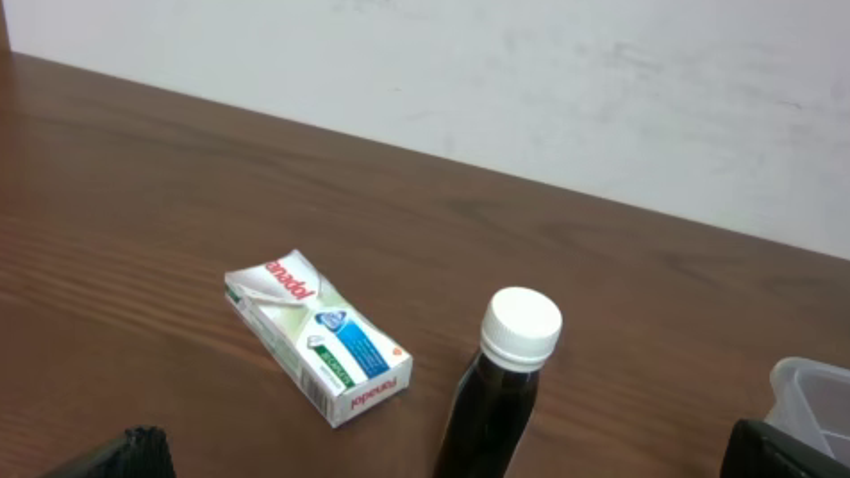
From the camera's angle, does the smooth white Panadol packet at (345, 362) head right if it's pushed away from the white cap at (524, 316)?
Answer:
no
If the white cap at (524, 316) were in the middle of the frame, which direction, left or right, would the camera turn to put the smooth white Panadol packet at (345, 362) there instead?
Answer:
left
